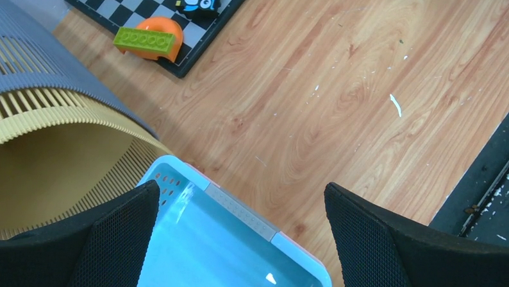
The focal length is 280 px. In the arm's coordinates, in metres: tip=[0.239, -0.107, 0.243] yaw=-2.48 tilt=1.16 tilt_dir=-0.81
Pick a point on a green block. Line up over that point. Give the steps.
Green block: pixel (134, 39)
Where the gripper would land: (283, 213)
Offset right in the image ≈ -0.217 m
Offset up in the image ≈ 0.259 m
Image right, in the arm's axes = (cos(yaw), sin(yaw)) = (cos(-2.48), sin(-2.48)) = (-0.789, -0.614)
Image up, in the arm's axes = (-sin(yaw), cos(yaw)) = (0.614, -0.789)
Move = offset right × image right + offset up × image up = -0.217 × (-0.789, -0.614) + 0.259 × (0.614, -0.789) = (0.330, -0.071) m
New position = tip + move = (0.239, -0.107) + (0.330, -0.071) = (0.569, -0.178) m
Length of the move = √(0.330² + (-0.071)²) = 0.338 m
Already lined up (within 0.02 m)? 0.338 ≥ 0.02, so no
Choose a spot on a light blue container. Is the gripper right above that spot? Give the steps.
Light blue container: pixel (222, 258)
Where the gripper would land: (283, 213)
Offset right in the image ≈ -0.075 m
Offset up in the image ≈ -0.058 m
Image right, in the arm's axes = (cos(yaw), sin(yaw)) = (cos(-2.48), sin(-2.48)) = (-0.789, -0.614)
Image up, in the arm's axes = (-sin(yaw), cos(yaw)) = (0.614, -0.789)
Move = offset right × image right + offset up × image up = -0.075 × (-0.789, -0.614) + (-0.058) × (0.614, -0.789) = (0.024, 0.092) m
New position = tip + move = (0.239, -0.107) + (0.024, 0.092) = (0.263, -0.015) m
Length of the move = √(0.024² + 0.092²) = 0.095 m
Lined up (within 0.02 m)? 0.095 ≥ 0.02, so no
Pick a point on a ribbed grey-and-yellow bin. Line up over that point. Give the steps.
Ribbed grey-and-yellow bin: pixel (62, 150)
Where the gripper would land: (283, 213)
Offset right in the image ≈ -0.347 m
Offset up in the image ≈ 0.094 m
Image right, in the arm's axes = (cos(yaw), sin(yaw)) = (cos(-2.48), sin(-2.48)) = (-0.789, -0.614)
Image up, in the arm's axes = (-sin(yaw), cos(yaw)) = (0.614, -0.789)
Move = offset right × image right + offset up × image up = -0.347 × (-0.789, -0.614) + 0.094 × (0.614, -0.789) = (0.331, 0.139) m
New position = tip + move = (0.239, -0.107) + (0.331, 0.139) = (0.570, 0.032) m
Length of the move = √(0.331² + 0.139²) = 0.359 m
Already lined up (within 0.02 m)? 0.359 ≥ 0.02, so no
